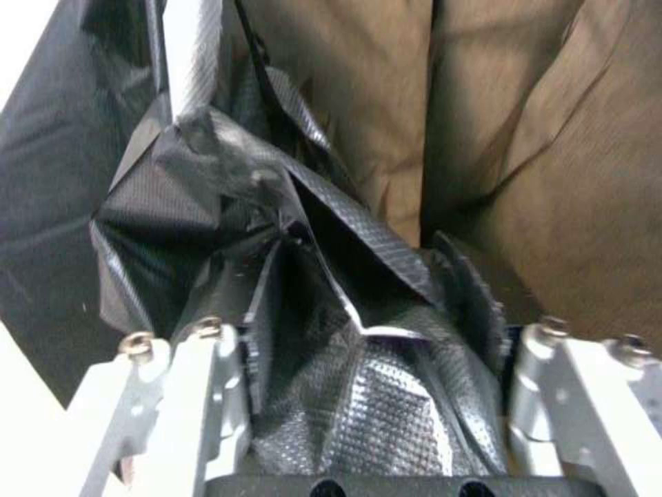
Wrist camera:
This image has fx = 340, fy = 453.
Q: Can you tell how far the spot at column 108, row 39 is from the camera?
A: 17.3 cm
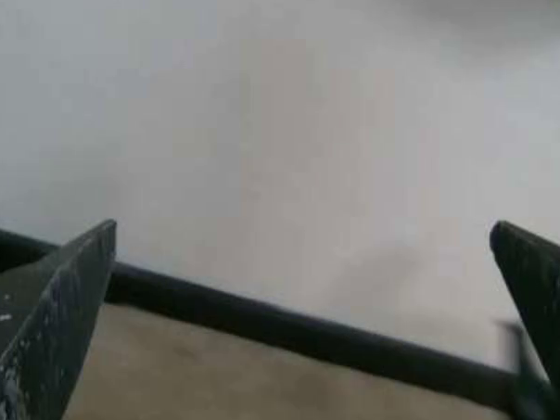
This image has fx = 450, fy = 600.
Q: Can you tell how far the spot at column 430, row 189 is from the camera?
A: 40.7 cm
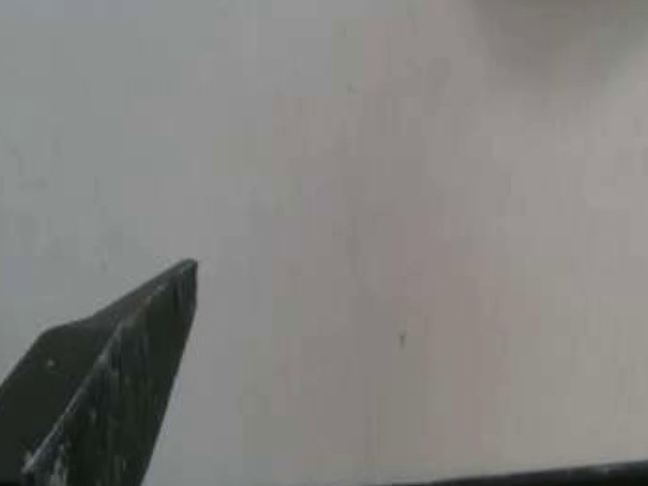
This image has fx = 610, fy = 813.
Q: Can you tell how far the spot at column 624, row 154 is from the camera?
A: 40.6 cm
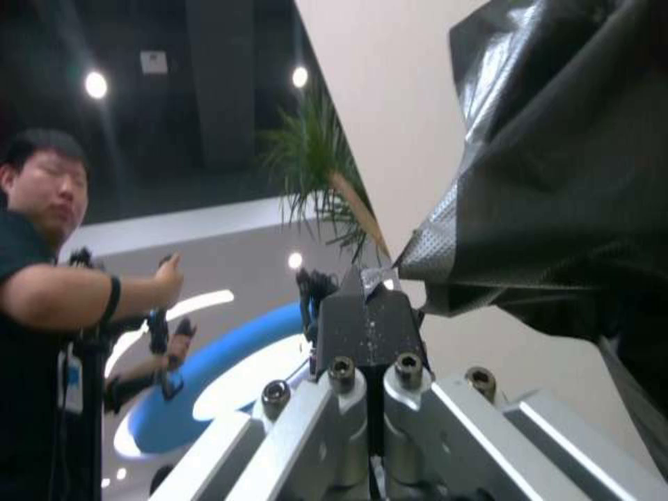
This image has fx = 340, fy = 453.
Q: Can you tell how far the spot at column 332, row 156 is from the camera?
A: 153.5 cm
